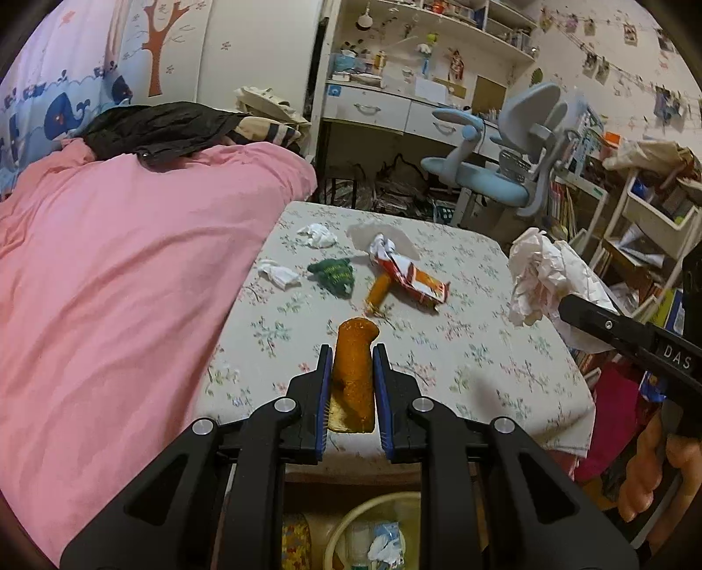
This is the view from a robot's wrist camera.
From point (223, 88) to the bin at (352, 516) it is 1562 mm.
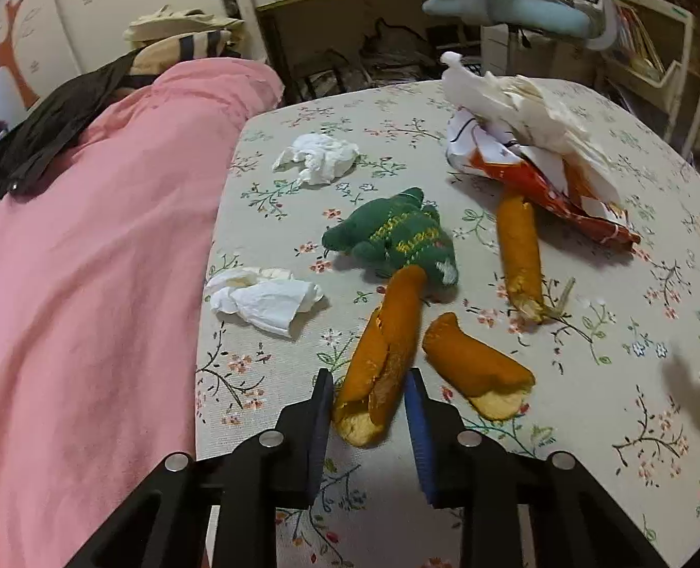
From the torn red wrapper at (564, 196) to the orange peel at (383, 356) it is 124 mm.
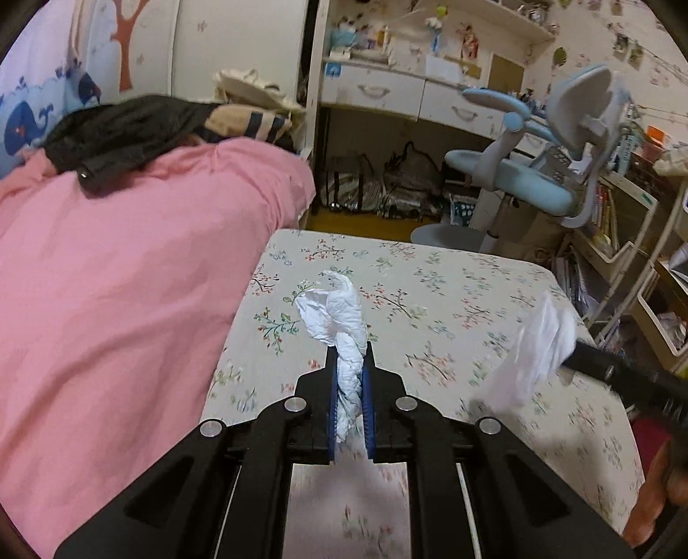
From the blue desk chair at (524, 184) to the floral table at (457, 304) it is 458 mm.
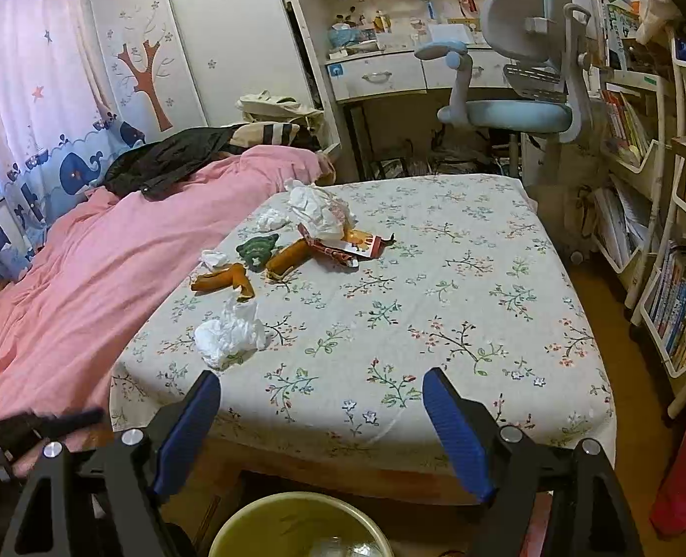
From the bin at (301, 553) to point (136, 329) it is 452 mm.
